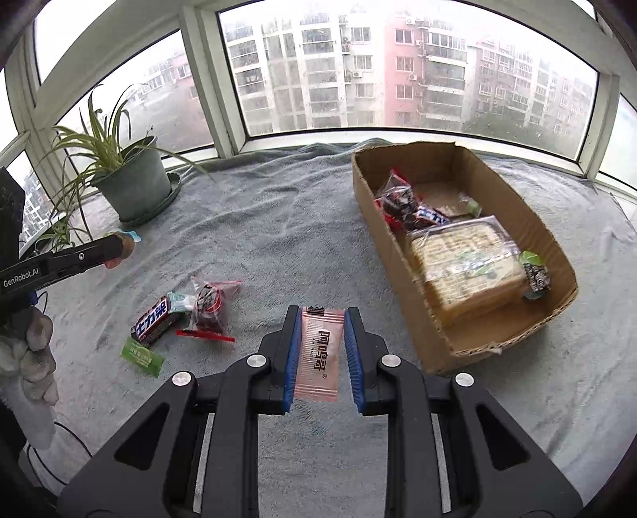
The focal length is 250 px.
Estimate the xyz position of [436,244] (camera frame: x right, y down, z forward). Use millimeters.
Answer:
(102, -7, 199)

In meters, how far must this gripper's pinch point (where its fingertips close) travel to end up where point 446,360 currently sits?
0.085

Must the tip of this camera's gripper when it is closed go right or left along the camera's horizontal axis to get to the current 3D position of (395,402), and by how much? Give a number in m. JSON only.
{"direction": "right", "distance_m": 0.021}

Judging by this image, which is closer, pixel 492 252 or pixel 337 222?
pixel 492 252

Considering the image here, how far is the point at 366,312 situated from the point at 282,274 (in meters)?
0.094

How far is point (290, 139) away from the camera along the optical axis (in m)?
0.433

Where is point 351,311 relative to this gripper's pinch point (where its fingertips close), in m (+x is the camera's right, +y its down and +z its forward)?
(0.014, -0.009, -0.018)

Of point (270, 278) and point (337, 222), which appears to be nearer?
point (270, 278)

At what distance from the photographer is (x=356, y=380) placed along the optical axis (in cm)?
7.6

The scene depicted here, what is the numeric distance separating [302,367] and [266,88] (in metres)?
0.455

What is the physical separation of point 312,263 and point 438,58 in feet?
1.355

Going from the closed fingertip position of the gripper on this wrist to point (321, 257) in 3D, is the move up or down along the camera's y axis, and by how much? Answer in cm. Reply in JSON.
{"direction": "up", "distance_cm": 3.1}

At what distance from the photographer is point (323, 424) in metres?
0.154

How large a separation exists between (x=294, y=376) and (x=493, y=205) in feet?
0.984

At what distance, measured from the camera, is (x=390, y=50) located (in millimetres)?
298

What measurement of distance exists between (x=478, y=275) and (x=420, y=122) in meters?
0.352

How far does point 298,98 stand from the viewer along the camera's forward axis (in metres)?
0.388

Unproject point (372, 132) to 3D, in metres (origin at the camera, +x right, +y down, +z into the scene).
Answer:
(0.098, -0.224, 0.416)

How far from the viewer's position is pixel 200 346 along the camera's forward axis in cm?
20.6

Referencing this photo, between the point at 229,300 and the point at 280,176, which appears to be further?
the point at 280,176

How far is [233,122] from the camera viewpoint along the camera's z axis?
0.397 meters

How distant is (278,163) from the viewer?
15.67 inches

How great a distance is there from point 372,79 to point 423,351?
421 millimetres

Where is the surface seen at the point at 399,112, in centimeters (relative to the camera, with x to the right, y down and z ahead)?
(14.9, -26.1, 38.8)

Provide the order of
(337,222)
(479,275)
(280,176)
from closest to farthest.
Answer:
(479,275)
(337,222)
(280,176)

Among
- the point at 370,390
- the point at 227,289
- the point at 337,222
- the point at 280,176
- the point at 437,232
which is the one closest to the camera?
the point at 370,390

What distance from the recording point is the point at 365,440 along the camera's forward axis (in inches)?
5.58
